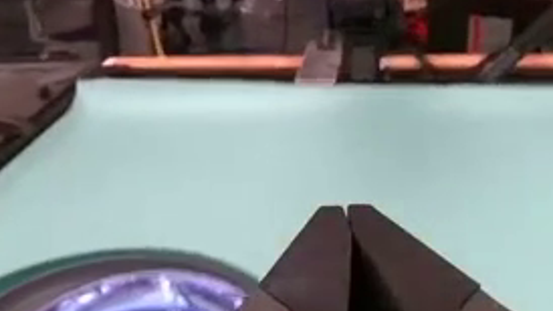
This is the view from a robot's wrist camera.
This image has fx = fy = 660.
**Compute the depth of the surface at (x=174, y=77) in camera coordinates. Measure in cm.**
Roughly 86.2 cm.

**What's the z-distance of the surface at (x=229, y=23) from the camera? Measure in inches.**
It's 143.4 in away.

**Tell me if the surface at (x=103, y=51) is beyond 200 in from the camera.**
No.

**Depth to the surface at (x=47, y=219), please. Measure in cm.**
Looks like 56.6 cm.

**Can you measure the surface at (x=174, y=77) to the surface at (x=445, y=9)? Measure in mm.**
I get 541 mm.

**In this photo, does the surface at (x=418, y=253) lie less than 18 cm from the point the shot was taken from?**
Yes.

